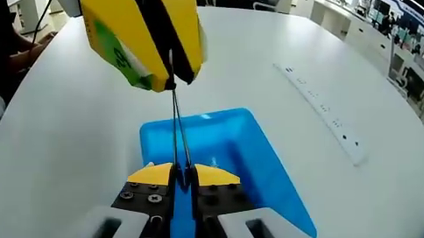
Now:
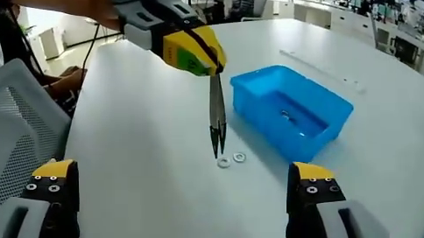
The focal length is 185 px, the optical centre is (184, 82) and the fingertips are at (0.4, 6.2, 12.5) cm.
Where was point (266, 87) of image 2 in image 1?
[216, 136]
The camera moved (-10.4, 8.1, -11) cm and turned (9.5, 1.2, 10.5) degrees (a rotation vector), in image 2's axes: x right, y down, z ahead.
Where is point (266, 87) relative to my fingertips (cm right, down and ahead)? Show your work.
Match in image 1: (216, 136)
Lens distortion: small
With the camera's turn undone = (216, 136) rotated by (-9.5, -1.2, -10.5) degrees = (227, 164)
Disparity in y = 164 - 87 = 77 px
Pixels from centre = 164 - 82 = 82 px
Depth = (focal length · move down - pixels from centre · move ahead) / disparity = (185 · 8.1 - 82 · (-11)) / 77 = (1498.5 - (-902)) / 77 = 2400.5 / 77 = 31.2 cm
Right of the camera ≈ 14.8 cm
Down from the camera ≈ 1.1 cm
Offset = (right, down, depth) - fingertips = (14.8, 1.1, 31.2) - (0.4, 6.2, 12.5) = (14.4, -5.1, 18.7) cm
Between the fingers? no
